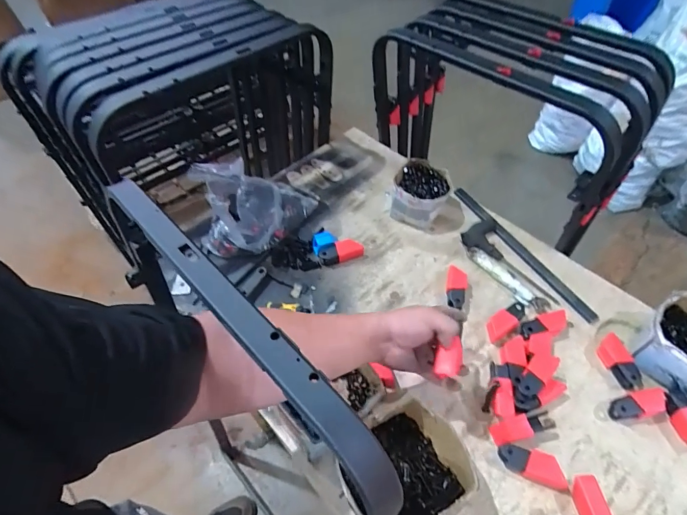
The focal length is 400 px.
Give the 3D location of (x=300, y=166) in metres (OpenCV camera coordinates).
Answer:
(-0.101, -0.214, 0.939)

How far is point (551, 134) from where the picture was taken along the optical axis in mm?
2199

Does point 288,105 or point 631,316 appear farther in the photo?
point 288,105

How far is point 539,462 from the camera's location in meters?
0.550

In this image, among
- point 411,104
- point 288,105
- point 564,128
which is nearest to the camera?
point 411,104

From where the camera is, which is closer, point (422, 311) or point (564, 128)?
point (422, 311)

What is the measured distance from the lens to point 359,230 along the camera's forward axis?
838 mm

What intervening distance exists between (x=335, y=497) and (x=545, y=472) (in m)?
0.788

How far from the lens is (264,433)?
4.149 feet

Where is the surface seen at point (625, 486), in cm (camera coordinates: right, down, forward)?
(38.6, 31.4, 55.2)

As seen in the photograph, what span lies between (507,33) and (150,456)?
1.499 meters

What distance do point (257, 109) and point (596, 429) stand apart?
5.545 feet

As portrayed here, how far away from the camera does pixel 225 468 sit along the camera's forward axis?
124.9cm

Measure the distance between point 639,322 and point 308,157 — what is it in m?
0.745

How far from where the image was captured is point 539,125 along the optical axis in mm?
2260

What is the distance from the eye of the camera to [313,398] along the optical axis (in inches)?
12.33

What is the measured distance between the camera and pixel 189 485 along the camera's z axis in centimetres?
120.3

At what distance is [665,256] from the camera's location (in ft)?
5.987

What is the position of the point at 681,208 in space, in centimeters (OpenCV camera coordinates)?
(156.4, -22.6, 184.5)

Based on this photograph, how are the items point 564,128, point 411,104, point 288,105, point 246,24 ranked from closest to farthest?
point 246,24, point 411,104, point 288,105, point 564,128

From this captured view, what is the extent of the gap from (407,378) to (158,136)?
1.743 m

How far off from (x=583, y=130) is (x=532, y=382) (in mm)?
1994

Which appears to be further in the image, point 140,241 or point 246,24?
point 246,24
